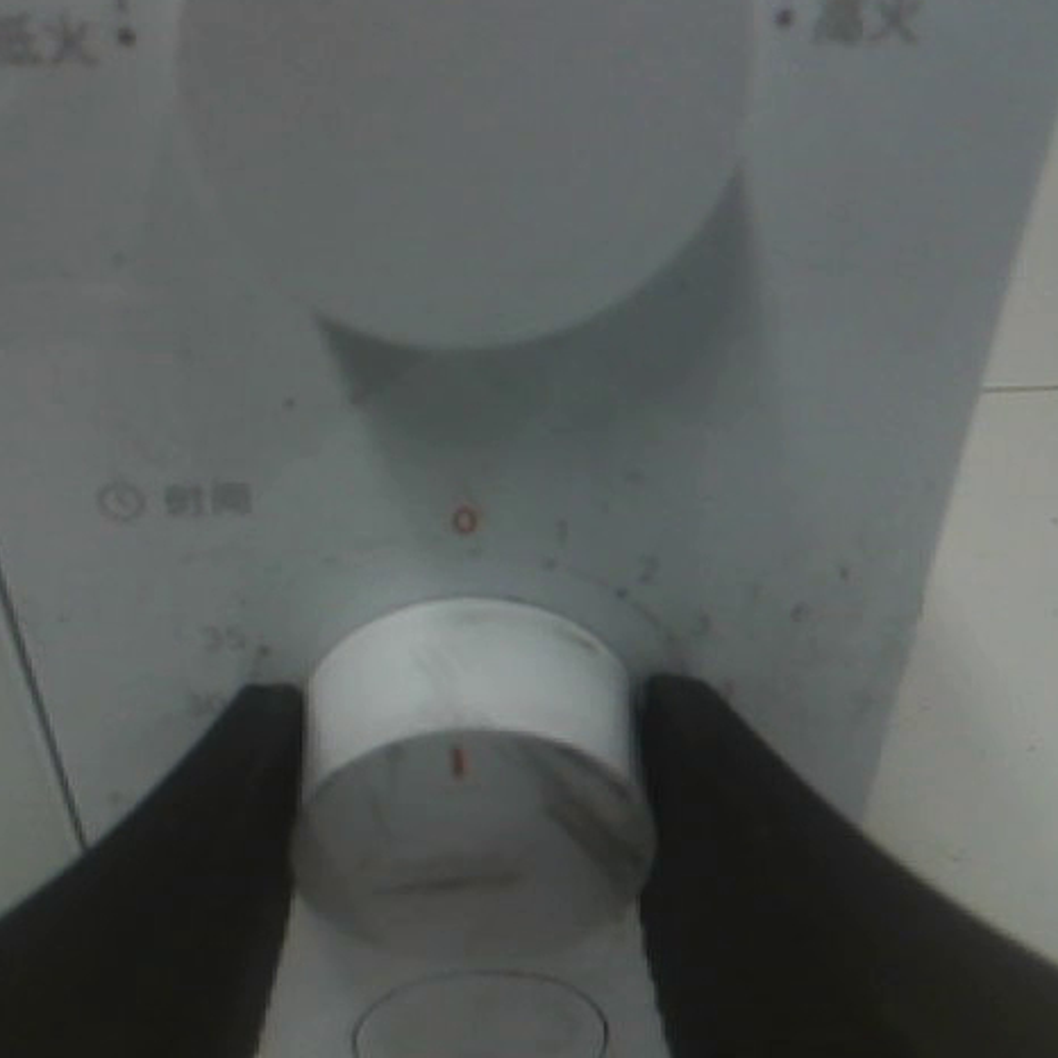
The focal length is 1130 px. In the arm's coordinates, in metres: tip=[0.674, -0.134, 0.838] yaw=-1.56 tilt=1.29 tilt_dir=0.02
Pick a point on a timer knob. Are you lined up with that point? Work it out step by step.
Timer knob: at (464, 793)
Spot straight below the gripper: (464, 763)
Error right in the image ≈ 0.000 m
Error up in the image ≈ -0.010 m
Image right, in the arm's axes = (cos(yaw), sin(yaw)) = (cos(-1.56), sin(-1.56)) = (0.011, -1.000)
Image up, in the arm's axes = (-sin(yaw), cos(yaw)) = (1.000, 0.011)
Move = error right × image right + error up × image up = 0.000 × (0.011, -1.000) + (-0.010) × (1.000, 0.011) = (-0.010, 0.000) m
Goal = tip + move = (0.674, -0.134) + (-0.010, 0.000) = (0.664, -0.134) m
Length of the move = √((-0.010)² + 0.000²) = 0.010 m
Lined up (within 0.02 m)? 0.010 < 0.02, so yes
